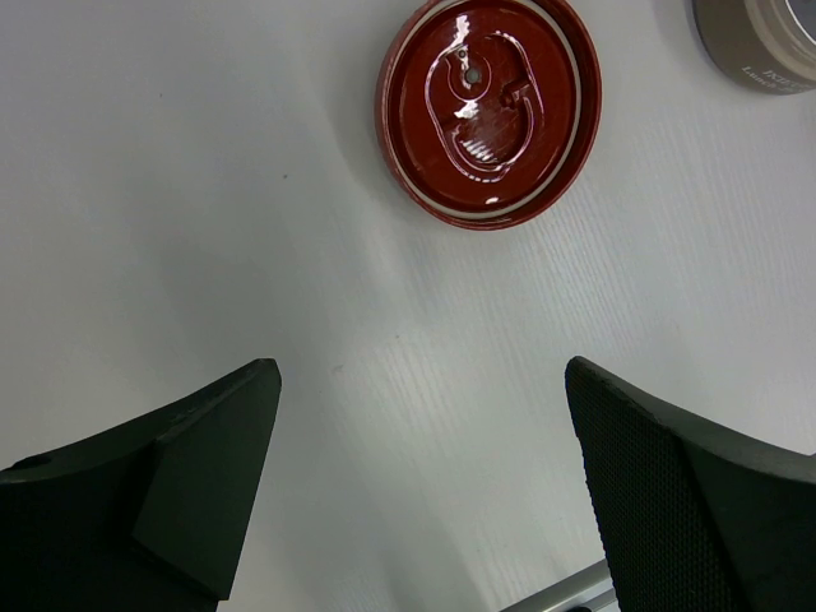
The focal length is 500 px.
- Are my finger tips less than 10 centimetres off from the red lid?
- Nope
